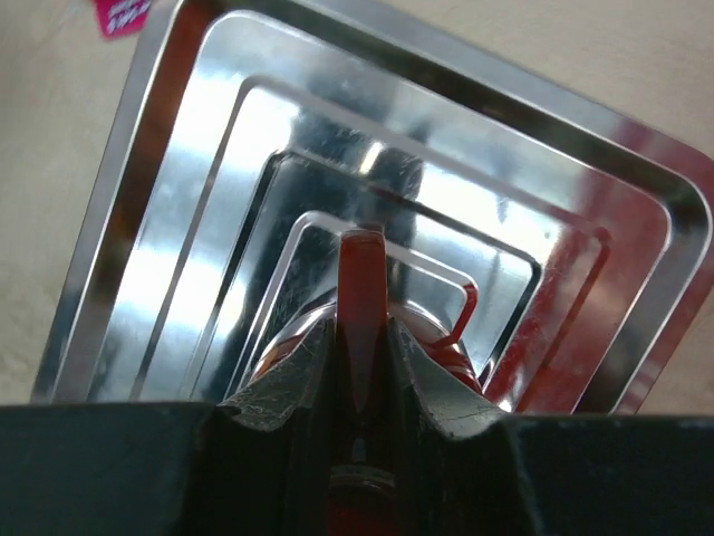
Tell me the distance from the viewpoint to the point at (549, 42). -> 0.179 m
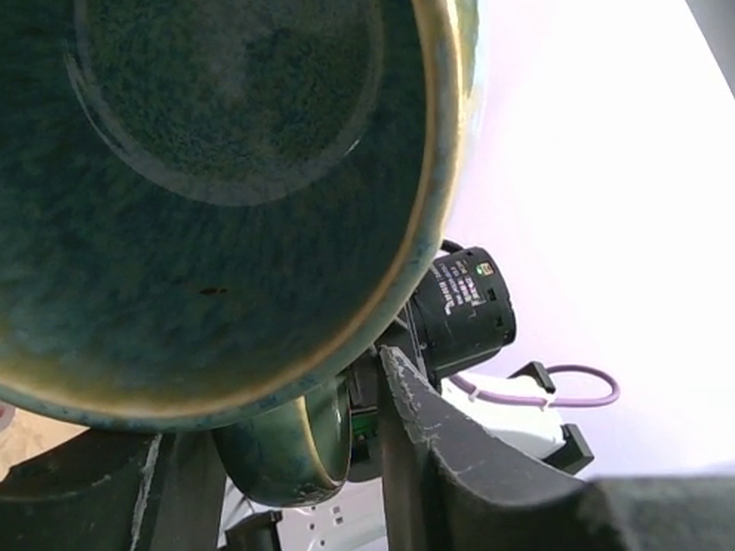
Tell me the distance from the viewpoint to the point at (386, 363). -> 0.125 m
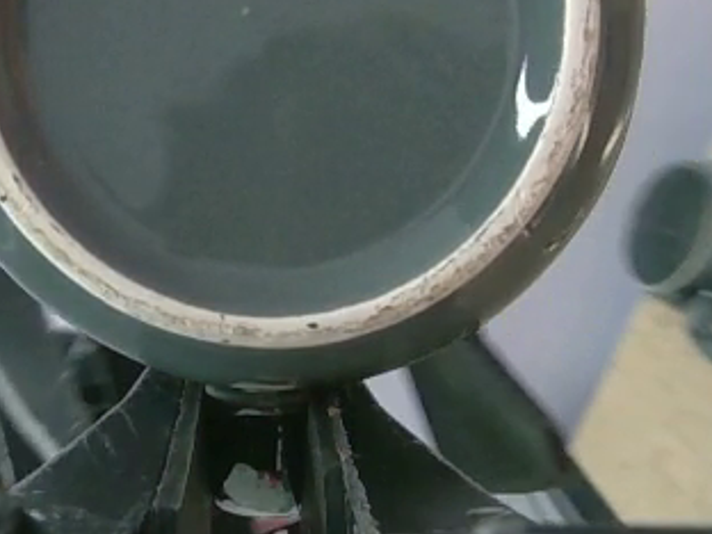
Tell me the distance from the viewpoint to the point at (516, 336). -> 0.726 m
